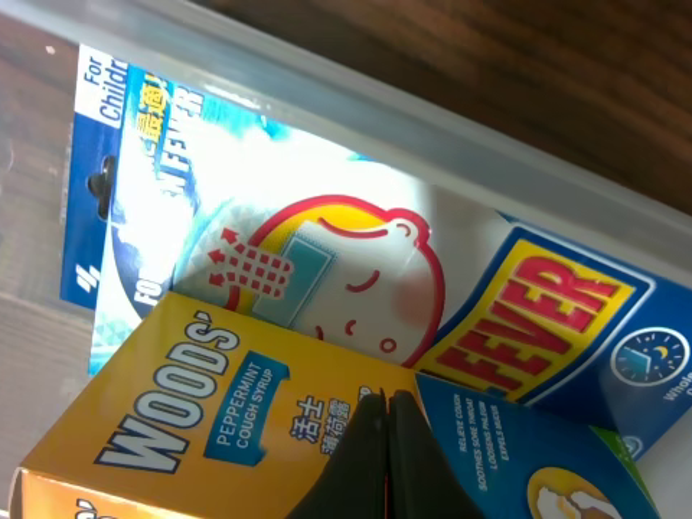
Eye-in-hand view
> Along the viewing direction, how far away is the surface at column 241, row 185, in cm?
11 cm.
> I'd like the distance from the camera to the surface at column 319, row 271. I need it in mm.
About 123 mm.
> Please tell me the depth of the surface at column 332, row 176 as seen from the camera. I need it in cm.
Maybe 11 cm.
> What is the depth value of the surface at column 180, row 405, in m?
It's roughly 0.10 m from the lens.
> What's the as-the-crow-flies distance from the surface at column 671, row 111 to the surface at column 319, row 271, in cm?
Somewhere around 11 cm.
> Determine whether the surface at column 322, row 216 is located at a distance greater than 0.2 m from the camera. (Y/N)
N
